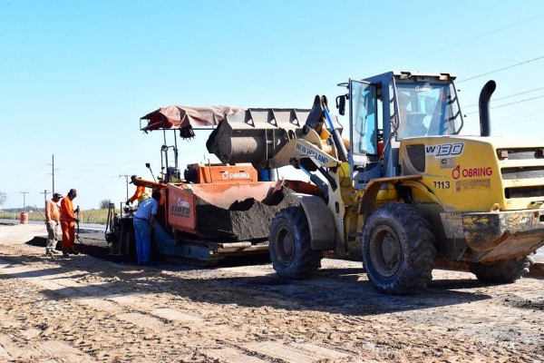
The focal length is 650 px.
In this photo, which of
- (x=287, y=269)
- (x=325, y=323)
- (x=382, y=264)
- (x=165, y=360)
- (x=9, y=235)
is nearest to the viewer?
(x=165, y=360)

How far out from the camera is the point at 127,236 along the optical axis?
13.6 m

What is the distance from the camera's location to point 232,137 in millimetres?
11070

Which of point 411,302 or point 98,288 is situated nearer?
point 411,302

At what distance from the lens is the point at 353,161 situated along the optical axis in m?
8.78

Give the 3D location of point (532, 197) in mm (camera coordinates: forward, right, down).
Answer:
(7453, 2971, 181)

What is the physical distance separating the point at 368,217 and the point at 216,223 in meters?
3.91

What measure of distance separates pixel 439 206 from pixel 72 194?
9.97 metres

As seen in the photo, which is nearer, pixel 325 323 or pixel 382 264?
pixel 325 323

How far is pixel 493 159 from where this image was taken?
7160 mm

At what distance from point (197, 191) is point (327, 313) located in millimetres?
5555

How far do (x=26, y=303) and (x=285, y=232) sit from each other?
3834mm

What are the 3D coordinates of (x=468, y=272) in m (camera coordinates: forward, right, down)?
(10.12, 3.04, 1.41)

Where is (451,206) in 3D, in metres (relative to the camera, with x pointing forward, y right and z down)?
(7.55, 2.08, 0.29)

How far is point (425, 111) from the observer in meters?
8.76

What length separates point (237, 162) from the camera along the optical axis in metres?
11.3

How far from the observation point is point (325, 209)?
959 cm

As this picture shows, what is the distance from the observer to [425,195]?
8133 millimetres

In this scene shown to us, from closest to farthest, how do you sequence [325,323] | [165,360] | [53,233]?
[165,360], [325,323], [53,233]

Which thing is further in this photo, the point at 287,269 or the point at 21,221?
the point at 21,221

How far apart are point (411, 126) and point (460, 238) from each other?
177 cm

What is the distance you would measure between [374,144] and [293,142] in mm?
1779

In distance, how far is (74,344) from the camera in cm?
583
